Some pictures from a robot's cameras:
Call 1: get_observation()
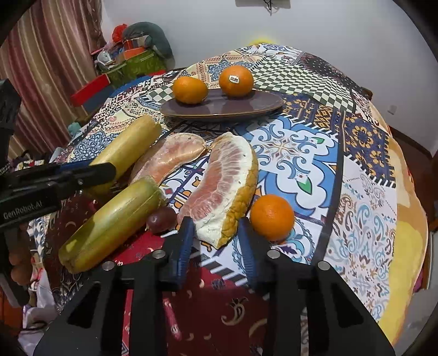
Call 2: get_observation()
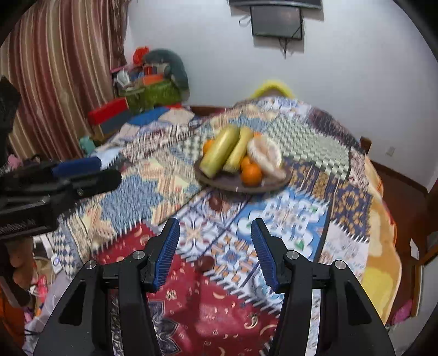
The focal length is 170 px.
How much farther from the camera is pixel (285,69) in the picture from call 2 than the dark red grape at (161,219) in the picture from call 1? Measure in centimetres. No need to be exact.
93 cm

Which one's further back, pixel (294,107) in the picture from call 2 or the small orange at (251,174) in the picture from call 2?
Pixel (294,107) in the picture from call 2

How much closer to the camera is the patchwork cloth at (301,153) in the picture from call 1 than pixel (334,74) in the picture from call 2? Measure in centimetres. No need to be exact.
70 cm

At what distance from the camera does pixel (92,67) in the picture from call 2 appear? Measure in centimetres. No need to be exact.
109 cm

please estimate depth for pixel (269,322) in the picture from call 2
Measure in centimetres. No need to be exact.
13 cm

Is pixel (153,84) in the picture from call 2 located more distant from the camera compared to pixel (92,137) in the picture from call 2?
Yes

